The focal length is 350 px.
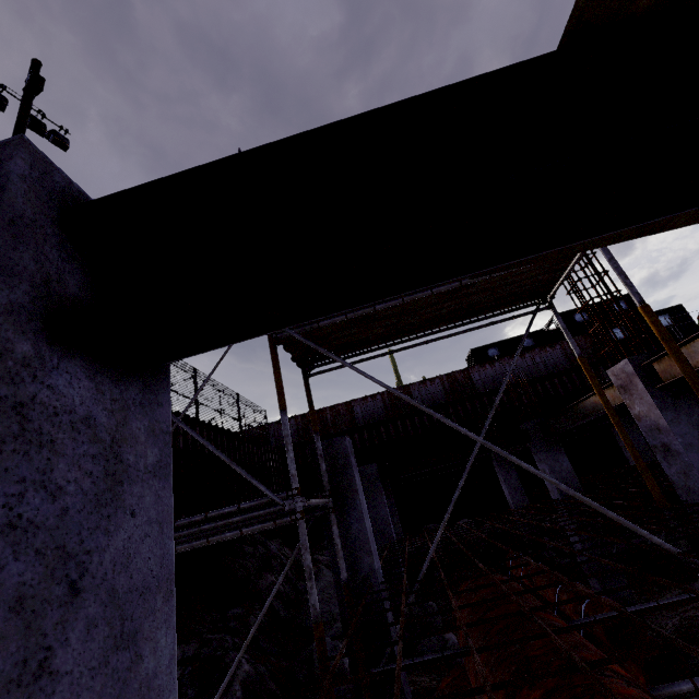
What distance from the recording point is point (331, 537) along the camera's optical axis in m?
4.95

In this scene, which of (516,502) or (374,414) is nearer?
(516,502)

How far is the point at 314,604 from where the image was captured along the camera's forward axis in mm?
3102

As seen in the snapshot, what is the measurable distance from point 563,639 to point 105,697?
3674 millimetres

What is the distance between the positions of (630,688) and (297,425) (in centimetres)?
2192

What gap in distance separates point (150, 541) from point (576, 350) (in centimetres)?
565

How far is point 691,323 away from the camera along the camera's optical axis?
21.8 meters

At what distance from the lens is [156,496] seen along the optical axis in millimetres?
1028

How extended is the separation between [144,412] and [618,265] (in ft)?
15.4

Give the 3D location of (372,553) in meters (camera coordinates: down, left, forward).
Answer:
(2.82, -0.32, 4.84)

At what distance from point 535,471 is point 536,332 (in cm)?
2849

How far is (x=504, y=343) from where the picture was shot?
28.3 metres

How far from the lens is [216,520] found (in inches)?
144

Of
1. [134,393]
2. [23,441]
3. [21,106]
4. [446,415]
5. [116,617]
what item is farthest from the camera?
[446,415]

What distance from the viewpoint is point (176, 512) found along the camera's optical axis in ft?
33.6

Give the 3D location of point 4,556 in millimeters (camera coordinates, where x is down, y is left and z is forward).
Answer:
(365, 609, 617)

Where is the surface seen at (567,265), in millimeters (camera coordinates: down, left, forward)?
(-1115, -2908, 4664)

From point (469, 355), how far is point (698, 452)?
2550 centimetres

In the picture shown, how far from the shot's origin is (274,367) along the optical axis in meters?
4.05

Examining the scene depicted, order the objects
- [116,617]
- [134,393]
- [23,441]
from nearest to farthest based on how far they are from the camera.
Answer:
[23,441] → [116,617] → [134,393]

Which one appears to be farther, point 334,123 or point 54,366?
point 334,123

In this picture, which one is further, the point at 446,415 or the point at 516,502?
the point at 446,415

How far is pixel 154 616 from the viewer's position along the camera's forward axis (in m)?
0.90
